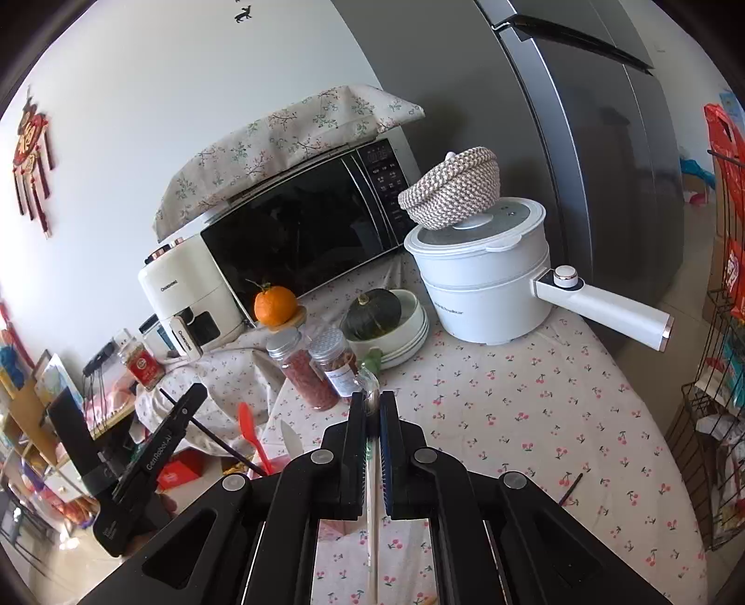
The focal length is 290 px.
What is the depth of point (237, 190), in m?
0.462
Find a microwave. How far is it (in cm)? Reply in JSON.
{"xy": [329, 215], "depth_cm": 56.0}
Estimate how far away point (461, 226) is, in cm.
40.6
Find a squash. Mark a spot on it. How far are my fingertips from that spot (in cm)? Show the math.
Where the fingertips would meet: pixel (377, 406), depth ≈ 12.9 cm
Squash: pixel (275, 303), depth ≈ 49.1 cm
Ahead = object depth − fingertip depth = 49.1 − 12.9 = 36.2 cm
Right of the fingertips ≈ -17.8 cm
Down from the fingertips ≈ -7.9 cm
Total distance = √(ahead² + right² + down²) = √(36.2² + (-17.8)² + (-7.9)²) = 41.1 cm
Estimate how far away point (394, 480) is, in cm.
7.1
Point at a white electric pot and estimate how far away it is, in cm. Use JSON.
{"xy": [492, 284], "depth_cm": 36.3}
